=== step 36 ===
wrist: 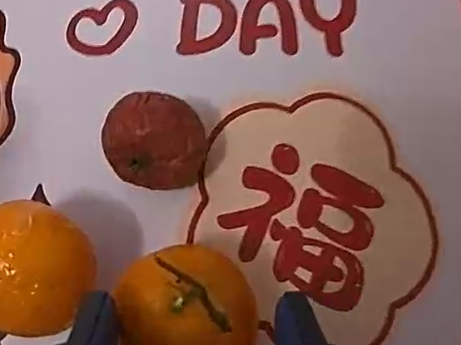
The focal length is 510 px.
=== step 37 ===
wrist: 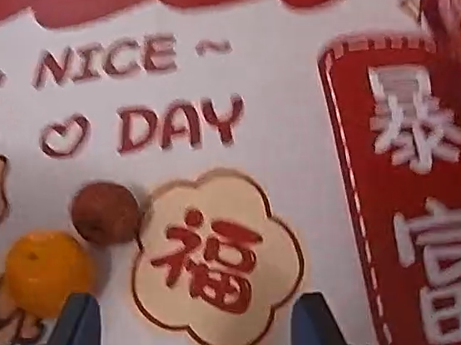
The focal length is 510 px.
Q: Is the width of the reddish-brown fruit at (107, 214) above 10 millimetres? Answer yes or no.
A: yes
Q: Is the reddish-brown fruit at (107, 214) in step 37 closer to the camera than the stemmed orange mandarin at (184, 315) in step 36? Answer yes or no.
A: no
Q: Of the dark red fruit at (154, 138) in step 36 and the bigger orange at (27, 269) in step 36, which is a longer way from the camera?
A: the dark red fruit
